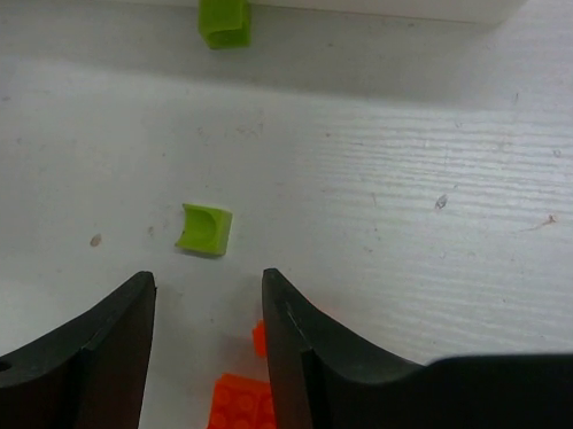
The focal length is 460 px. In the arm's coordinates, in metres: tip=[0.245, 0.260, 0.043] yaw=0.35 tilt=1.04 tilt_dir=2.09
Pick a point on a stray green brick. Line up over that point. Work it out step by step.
Stray green brick: at (223, 10)
Where the gripper would land: (225, 280)
Error right in the image ~ 0.007 m
Error up in the image ~ 0.094 m
Image right, in the arm's axes = (cos(yaw), sin(yaw)) = (cos(0.35), sin(0.35)) = (0.939, 0.343)
Image up, in the arm's axes = (-sin(yaw), cos(yaw)) = (-0.343, 0.939)
Move = error right * image right + error up * image up = 0.007 * (0.939, 0.343) + 0.094 * (-0.343, 0.939) = (-0.026, 0.091) m
New position = tip + move = (0.245, 0.260) + (-0.026, 0.091) = (0.219, 0.351) m
Distance to move = sqrt((-0.026)**2 + 0.091**2) = 0.095 m
Lined up to begin with (within 0.02 m)? 0.095 >= 0.02, so no
